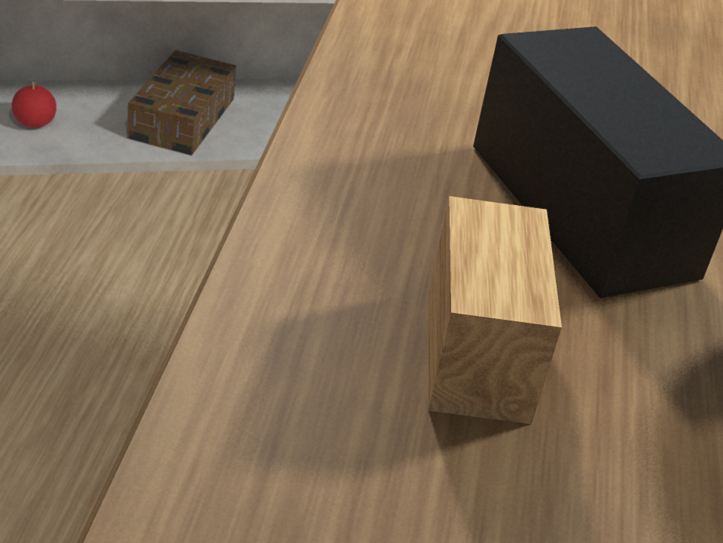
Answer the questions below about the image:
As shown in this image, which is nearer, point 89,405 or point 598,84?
point 598,84

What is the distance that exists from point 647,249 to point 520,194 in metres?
0.055

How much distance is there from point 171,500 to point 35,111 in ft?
4.752

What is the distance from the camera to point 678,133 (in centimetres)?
36.2

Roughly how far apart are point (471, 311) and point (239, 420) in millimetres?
66

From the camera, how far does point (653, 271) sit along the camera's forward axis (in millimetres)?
369

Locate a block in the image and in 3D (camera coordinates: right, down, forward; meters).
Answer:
[492, 311], at (0.033, 0.010, 0.301)

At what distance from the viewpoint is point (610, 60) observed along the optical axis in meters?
0.394

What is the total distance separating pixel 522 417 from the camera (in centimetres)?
31.9

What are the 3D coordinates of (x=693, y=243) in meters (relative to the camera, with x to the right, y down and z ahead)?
(0.102, -0.009, 0.368)

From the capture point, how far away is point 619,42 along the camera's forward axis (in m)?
0.510

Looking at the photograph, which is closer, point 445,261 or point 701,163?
point 445,261

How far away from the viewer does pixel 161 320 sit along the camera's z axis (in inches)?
56.20

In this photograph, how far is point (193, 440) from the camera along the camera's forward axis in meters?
0.300

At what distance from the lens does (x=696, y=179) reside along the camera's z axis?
1.148 feet

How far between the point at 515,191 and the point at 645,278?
0.188 feet

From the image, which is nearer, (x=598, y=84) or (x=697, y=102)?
(x=598, y=84)

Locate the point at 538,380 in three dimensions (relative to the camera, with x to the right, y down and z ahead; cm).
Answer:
(4.6, 2.8, 31.1)
